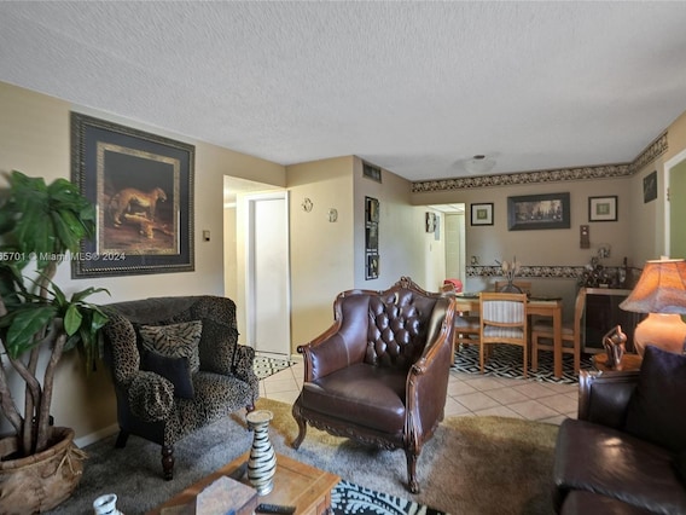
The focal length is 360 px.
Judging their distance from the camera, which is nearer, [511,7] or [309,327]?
[511,7]

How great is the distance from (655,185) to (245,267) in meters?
4.70

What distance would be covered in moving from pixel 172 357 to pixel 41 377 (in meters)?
0.86

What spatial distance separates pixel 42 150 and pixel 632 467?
3.57 metres

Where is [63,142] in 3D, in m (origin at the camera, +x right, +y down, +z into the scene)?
(-1.89, -0.78, 2.54)

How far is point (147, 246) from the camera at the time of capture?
3053 millimetres

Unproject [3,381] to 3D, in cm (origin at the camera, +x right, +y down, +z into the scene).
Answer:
(-179, 65, 199)

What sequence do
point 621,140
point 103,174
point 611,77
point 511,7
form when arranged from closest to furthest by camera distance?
point 511,7 < point 611,77 < point 103,174 < point 621,140

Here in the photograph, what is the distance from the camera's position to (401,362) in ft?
8.58

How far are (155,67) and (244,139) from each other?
1.38 meters

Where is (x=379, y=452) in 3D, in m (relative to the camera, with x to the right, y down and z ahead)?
(0.24, 1.26, 2.34)

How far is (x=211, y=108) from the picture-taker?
2728 millimetres

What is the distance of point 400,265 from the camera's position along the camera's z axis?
5.42 meters

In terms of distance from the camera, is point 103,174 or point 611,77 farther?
point 103,174

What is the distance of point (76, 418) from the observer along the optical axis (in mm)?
2600

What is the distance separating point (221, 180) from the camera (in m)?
3.76

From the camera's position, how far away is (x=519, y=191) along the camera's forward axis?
5.16 metres

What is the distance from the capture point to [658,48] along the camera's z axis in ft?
6.14

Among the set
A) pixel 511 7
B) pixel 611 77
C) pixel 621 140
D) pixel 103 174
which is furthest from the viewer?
pixel 621 140

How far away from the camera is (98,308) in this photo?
2.28 m

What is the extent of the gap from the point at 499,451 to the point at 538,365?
79.8 inches

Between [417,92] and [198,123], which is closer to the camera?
[417,92]

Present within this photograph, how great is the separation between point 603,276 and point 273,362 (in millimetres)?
4204
